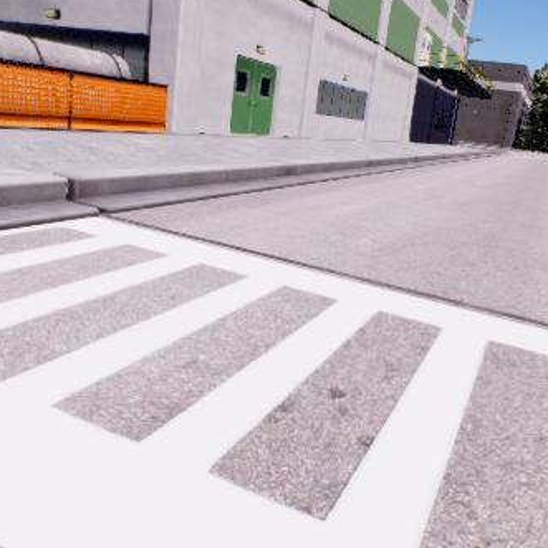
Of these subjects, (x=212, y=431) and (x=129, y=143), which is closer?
(x=212, y=431)

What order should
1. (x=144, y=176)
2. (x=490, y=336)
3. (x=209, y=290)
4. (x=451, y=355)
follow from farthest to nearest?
1. (x=144, y=176)
2. (x=209, y=290)
3. (x=490, y=336)
4. (x=451, y=355)

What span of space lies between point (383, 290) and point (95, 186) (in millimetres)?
3249

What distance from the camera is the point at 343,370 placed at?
8.55 feet

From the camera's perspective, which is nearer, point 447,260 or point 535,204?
point 447,260

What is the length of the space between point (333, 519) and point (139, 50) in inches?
605

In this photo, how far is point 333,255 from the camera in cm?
464

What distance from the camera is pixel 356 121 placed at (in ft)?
87.7

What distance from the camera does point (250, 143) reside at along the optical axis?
51.8ft

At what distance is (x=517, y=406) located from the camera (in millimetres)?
2396

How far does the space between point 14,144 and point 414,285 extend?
292 inches

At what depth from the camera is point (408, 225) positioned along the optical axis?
638cm

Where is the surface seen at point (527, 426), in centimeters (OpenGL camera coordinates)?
(111, -66, -224)

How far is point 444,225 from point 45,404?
18.3ft

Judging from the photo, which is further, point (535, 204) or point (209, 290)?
point (535, 204)

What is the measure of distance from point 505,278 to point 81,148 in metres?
7.88

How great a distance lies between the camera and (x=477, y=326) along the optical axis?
3315 millimetres

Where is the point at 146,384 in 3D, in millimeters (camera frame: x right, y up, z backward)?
(-512, -449, -2341)

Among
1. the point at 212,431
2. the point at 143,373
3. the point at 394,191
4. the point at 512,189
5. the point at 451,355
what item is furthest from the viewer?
the point at 512,189

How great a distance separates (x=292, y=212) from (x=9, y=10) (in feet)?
49.3

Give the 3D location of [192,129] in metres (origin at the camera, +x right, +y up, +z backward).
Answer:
(-2.22, 4.13, -15.11)

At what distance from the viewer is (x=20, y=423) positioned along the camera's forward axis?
2.04 metres

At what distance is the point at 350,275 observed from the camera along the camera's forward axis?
4.16 metres
